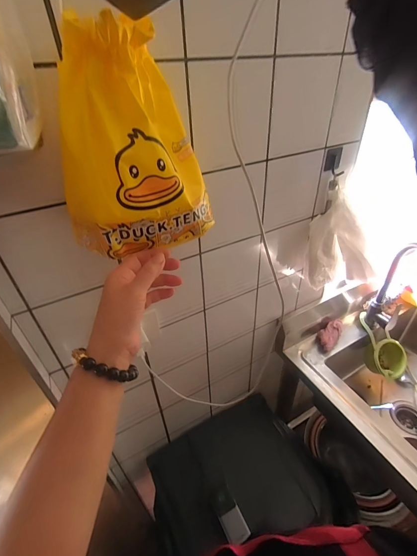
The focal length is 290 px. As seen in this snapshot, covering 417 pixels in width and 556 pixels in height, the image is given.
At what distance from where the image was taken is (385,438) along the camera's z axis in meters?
0.612

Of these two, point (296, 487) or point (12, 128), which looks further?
point (296, 487)

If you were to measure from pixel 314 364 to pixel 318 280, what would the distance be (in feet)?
0.866

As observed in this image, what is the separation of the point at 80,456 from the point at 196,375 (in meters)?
0.527

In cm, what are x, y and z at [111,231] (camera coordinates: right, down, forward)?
(-10.4, -5.0, 31.0)

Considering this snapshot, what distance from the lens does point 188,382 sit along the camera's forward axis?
0.759 metres

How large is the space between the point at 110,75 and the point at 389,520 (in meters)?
1.288

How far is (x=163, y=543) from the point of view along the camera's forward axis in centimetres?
67.2

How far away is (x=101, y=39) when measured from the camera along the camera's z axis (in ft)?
0.812

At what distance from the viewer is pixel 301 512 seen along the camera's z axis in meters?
0.649

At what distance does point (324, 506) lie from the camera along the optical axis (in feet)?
2.227

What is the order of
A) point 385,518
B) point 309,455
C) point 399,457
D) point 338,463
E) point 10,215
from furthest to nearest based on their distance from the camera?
point 338,463 → point 385,518 → point 309,455 → point 399,457 → point 10,215

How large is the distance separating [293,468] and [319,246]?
57.8 cm

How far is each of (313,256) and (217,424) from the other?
1.744 ft

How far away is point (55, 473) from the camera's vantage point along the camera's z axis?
0.242 meters

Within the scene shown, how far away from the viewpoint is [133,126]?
0.927 ft

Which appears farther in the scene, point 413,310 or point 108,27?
point 413,310

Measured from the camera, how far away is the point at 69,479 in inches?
9.66

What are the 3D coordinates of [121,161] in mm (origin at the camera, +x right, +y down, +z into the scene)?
(-84, -112, 279)

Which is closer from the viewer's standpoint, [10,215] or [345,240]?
[10,215]

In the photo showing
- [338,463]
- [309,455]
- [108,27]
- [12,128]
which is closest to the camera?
[12,128]

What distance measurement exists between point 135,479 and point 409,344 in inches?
42.37

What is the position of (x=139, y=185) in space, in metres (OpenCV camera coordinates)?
(-0.070, -0.094, 0.294)
